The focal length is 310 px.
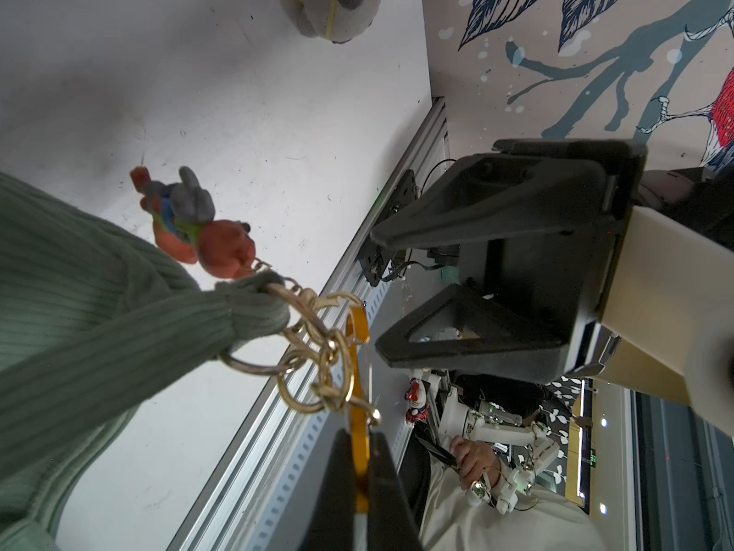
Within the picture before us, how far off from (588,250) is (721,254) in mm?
33

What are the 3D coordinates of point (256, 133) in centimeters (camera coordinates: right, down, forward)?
(-8.9, -10.8, 24.7)

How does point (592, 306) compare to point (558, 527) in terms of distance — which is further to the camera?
point (558, 527)

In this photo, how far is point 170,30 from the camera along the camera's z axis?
181 millimetres

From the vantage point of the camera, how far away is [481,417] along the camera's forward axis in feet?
3.342

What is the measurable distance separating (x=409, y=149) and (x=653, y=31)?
14.79 inches

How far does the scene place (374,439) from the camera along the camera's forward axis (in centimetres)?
8.9

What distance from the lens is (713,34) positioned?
42.7 centimetres

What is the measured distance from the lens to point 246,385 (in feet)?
0.933

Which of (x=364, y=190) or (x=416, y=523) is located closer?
(x=364, y=190)

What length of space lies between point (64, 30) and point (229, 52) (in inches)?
3.75

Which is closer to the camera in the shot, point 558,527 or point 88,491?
point 88,491

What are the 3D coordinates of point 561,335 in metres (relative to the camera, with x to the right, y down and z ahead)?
(0.085, 0.025, 0.137)

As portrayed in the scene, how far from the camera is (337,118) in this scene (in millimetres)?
338

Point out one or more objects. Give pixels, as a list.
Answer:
- decoration (213, 238)

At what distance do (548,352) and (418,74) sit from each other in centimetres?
50.4

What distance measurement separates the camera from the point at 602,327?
0.152 meters

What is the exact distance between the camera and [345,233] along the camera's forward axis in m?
0.388
